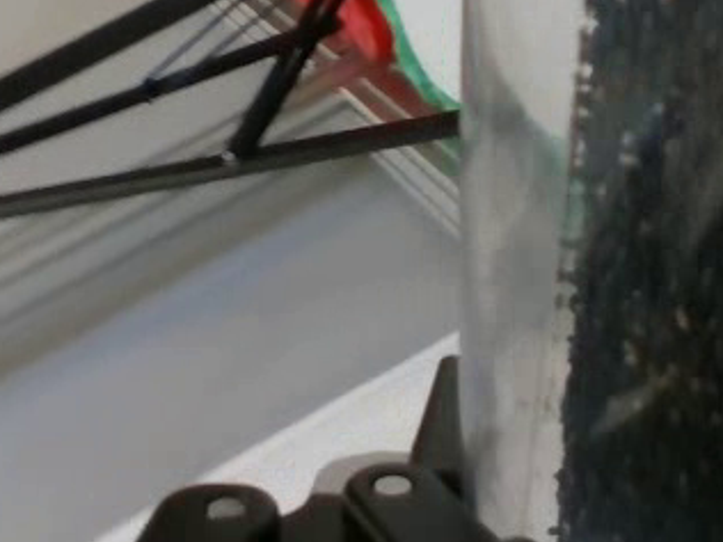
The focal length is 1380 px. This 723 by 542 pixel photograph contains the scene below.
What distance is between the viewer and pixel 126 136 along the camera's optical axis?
1.194 meters

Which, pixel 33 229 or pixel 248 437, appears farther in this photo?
pixel 33 229

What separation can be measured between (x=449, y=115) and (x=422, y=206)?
0.242m

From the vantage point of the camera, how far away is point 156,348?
1.023 m

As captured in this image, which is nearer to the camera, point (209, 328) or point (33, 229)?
point (209, 328)

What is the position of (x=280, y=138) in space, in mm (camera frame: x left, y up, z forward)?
(65, 106, 1096)

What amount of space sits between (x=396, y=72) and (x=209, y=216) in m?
0.192

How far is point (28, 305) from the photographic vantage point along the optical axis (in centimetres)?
108.8

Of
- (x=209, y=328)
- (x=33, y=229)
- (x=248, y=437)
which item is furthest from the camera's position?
(x=33, y=229)

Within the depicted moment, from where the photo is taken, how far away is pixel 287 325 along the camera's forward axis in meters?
0.997

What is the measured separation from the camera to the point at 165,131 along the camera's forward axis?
3.879 feet

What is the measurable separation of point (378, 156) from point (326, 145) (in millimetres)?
294

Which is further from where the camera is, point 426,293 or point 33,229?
point 33,229

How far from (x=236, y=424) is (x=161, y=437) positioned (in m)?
0.054

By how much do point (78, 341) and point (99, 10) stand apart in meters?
0.558

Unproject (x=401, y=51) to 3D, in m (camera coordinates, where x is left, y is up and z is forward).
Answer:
(-0.030, 0.163, 1.017)

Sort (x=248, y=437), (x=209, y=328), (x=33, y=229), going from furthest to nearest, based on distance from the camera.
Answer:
(x=33, y=229) > (x=209, y=328) > (x=248, y=437)

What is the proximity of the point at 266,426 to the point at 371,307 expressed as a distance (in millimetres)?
119

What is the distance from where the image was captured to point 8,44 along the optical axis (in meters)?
1.488

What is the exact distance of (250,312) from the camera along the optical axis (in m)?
1.023

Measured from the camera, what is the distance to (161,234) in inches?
43.84

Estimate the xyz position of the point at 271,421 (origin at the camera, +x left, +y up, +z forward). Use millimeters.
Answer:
(60, -100, 928)

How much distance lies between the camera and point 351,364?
37.23 inches
